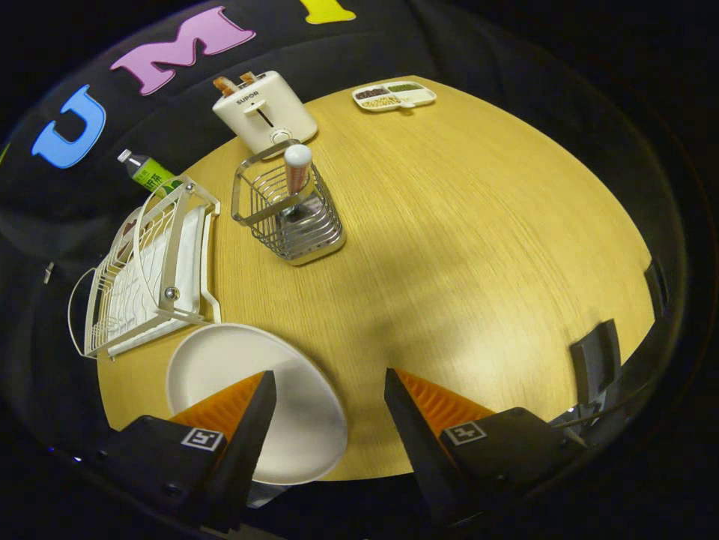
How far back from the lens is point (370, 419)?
167 mm

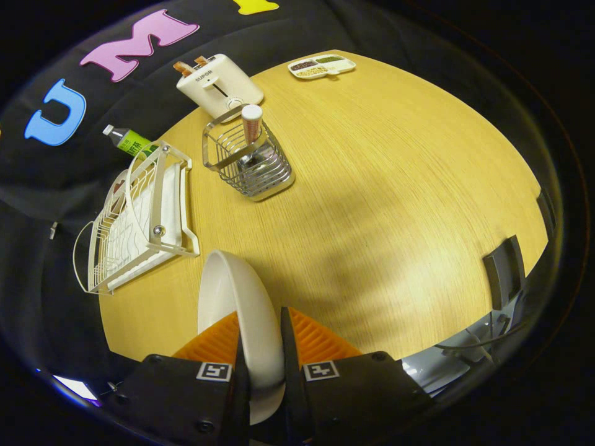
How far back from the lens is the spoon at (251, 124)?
137 mm

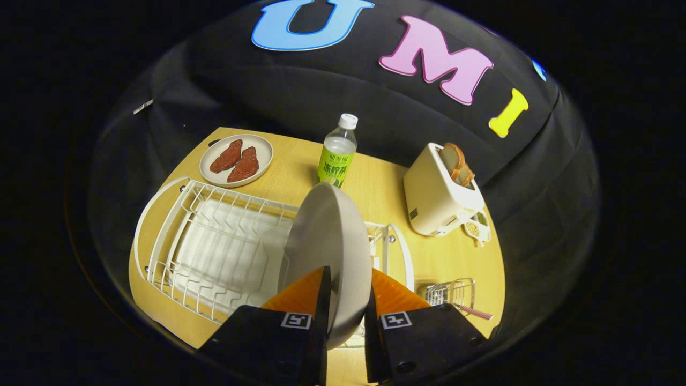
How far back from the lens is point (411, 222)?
409 mm

